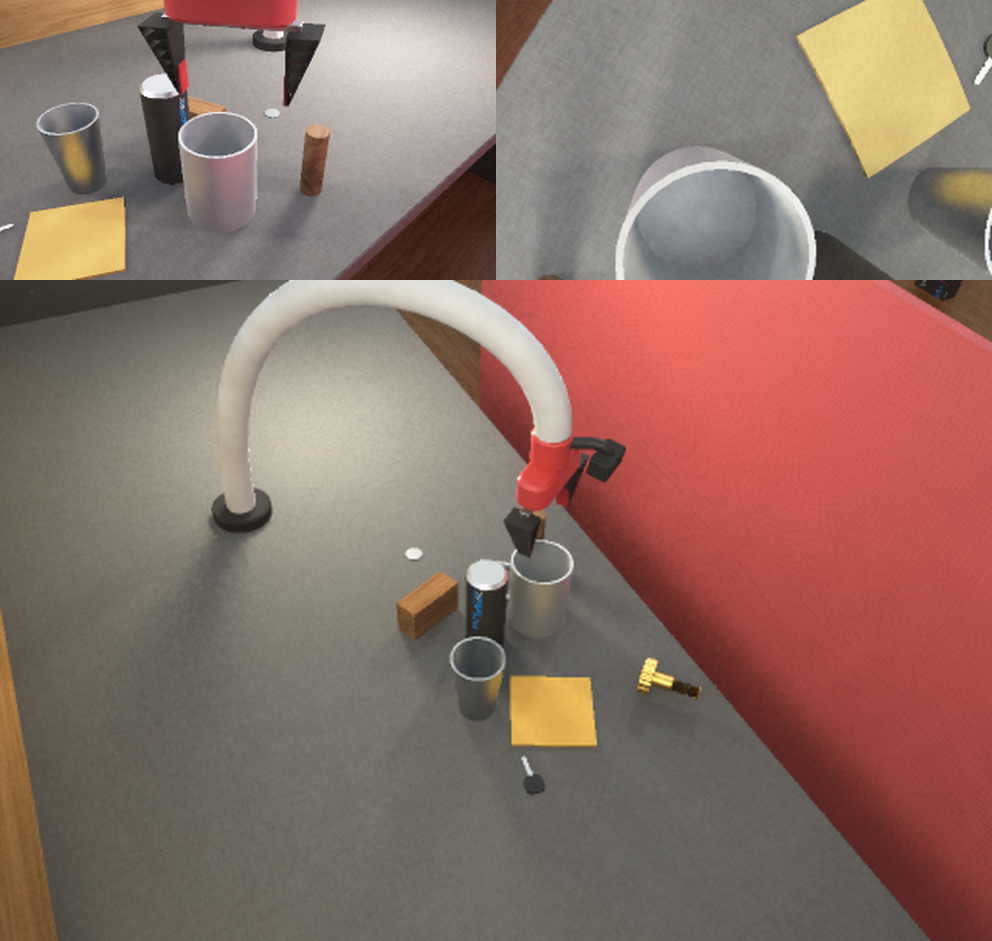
Could you check if the cup at pixel column 970, row 212 is closer to the camera than 120 mm? Reply YES or NO.
NO.
Please estimate how far the cup at pixel column 970, row 212 lies from the tile at pixel column 885, row 74. In mm, please. A rough figure will do. Leave out the unit.
112
Along the optical axis, what's the offset from the spot at pixel column 497, row 201 to the tile at pixel column 885, row 74 (mm)? A rough figure will do. Leave out the unit.
44
Estimate depth: the spot at pixel column 718, row 265. In mm, please. A rough figure will do. Leave out the unit.
270
What's the depth of the mug at pixel column 713, row 253 in this frame (mm)? A rough figure will do. Leave out the unit.
270
